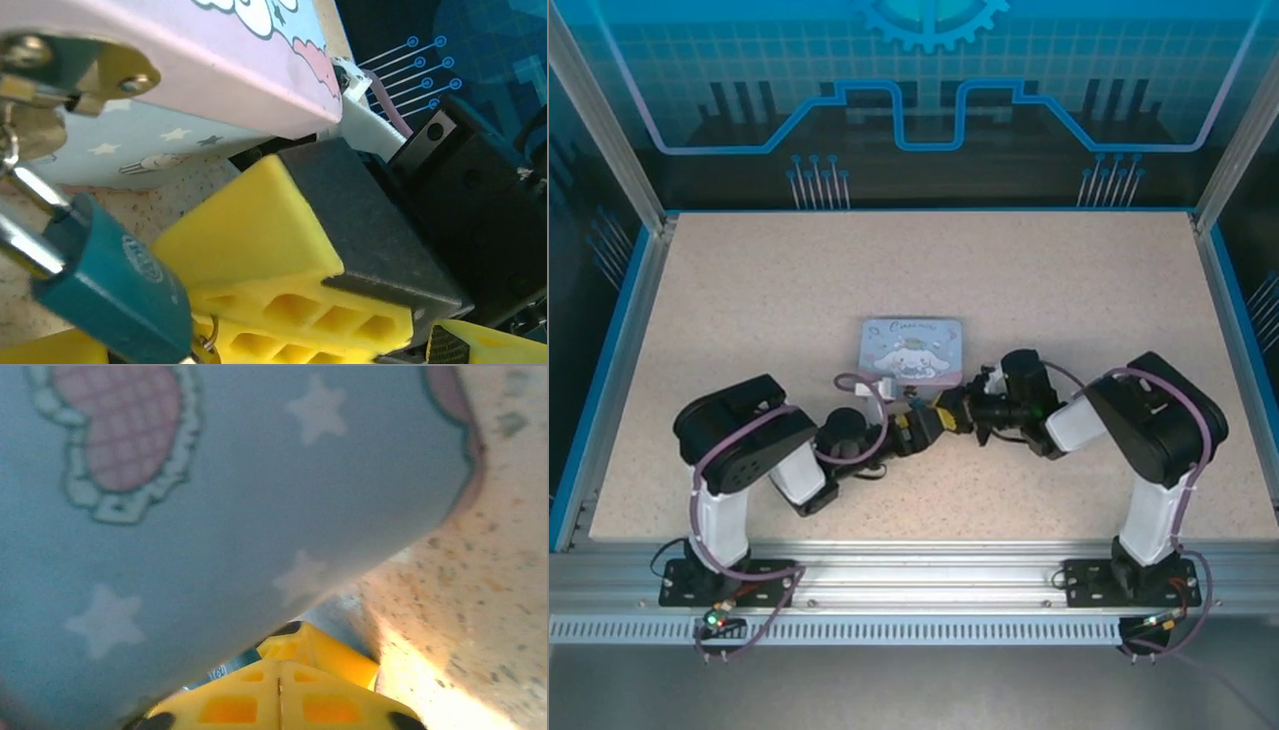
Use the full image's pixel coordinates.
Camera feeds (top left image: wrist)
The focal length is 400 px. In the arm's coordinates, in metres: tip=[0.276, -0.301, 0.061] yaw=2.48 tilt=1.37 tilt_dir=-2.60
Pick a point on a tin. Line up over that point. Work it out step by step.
Tin: pixel (155, 9)
Where the gripper would land: (283, 339)
Gap right in the image ~ -0.068 m
Gap up in the image ~ 0.021 m
Image right, in the arm's axes = (cos(yaw), sin(yaw)) = (cos(2.48), sin(2.48)) = (-0.789, 0.614)
Image up, in the arm's axes = (-sin(yaw), cos(yaw)) = (-0.614, -0.789)
Move = gap right * image right + gap up * image up = -0.068 * (-0.789, 0.614) + 0.021 * (-0.614, -0.789) = (0.041, -0.058) m
Goal = tip + move = (0.276, -0.301) + (0.041, -0.058) = (0.317, -0.359) m
Distance to move = sqrt(0.041**2 + (-0.058)**2) = 0.071 m
Lined up before the move (within 0.02 m)? 0.071 >= 0.02, so no
